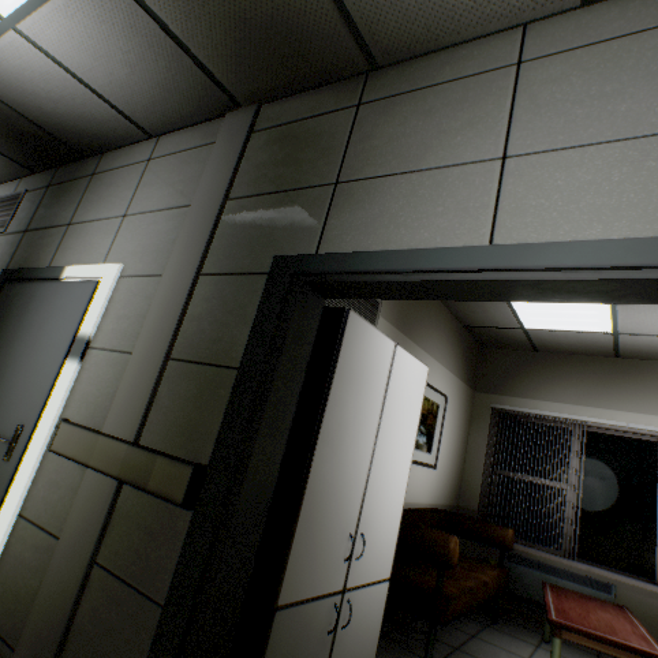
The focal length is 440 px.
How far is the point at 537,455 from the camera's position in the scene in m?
5.53

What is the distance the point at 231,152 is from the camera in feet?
8.93

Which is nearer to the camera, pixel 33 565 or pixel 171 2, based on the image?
pixel 171 2

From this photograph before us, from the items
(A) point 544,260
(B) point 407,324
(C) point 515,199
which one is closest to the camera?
(A) point 544,260

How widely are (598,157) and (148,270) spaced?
2.48 m

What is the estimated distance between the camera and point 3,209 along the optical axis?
188 inches

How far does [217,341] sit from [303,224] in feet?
2.36

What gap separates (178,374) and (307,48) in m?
1.81

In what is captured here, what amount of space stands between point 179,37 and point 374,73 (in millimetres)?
1099

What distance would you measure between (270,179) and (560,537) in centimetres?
527

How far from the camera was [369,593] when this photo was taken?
9.04 feet

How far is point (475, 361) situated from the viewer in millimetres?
6340

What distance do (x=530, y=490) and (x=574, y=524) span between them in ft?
2.26

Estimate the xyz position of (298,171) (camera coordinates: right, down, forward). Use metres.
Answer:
(-0.15, -0.85, 2.34)

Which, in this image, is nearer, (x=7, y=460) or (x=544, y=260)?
(x=544, y=260)

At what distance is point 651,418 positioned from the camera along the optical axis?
5.07 m

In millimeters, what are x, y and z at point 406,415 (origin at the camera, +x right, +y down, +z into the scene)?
(555, 604, 3049)

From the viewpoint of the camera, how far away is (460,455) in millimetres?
5996

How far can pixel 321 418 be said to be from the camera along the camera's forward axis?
2273 mm

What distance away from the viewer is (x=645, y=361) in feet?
17.4

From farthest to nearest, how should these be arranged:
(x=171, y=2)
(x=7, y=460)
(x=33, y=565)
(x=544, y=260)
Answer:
(x=7, y=460) → (x=33, y=565) → (x=171, y=2) → (x=544, y=260)

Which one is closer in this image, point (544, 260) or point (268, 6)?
point (544, 260)

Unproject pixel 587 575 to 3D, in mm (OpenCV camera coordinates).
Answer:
(3038, 2872, 4947)
